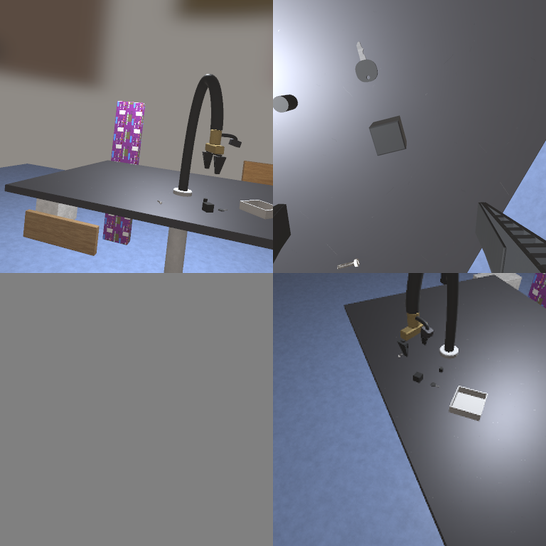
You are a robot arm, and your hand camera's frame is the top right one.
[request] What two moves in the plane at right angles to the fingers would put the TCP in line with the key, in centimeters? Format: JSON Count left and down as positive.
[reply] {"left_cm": 3.0, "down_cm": -7.5}
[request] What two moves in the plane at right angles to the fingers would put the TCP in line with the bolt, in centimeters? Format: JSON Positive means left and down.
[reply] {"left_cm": 6.2, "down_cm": 17.5}
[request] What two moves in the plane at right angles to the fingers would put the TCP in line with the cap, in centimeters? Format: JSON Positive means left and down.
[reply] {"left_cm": 11.3, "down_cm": -3.9}
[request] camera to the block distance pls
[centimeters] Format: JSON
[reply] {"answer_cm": 24.0}
